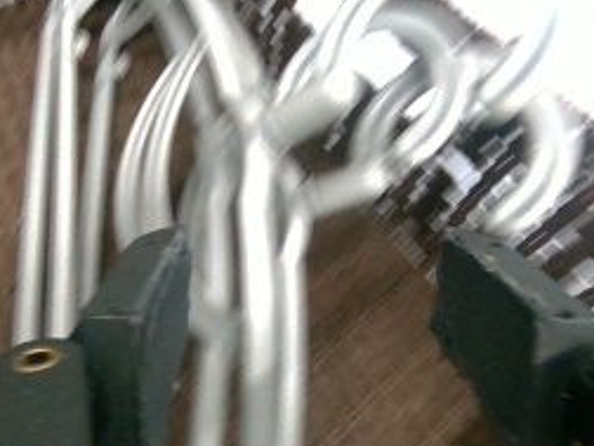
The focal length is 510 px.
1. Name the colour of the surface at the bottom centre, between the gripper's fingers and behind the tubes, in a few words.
Brown
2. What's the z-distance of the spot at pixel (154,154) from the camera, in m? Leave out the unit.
0.225
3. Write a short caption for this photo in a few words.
Tangle of curved tubes between gripper fingers
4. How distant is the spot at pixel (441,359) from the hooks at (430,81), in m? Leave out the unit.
0.123
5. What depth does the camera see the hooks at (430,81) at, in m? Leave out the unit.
0.165
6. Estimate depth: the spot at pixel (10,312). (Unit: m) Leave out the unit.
0.205
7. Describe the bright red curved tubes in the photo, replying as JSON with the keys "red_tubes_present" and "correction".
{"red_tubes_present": false, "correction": "The curved tubes are whitish-grey, not red."}
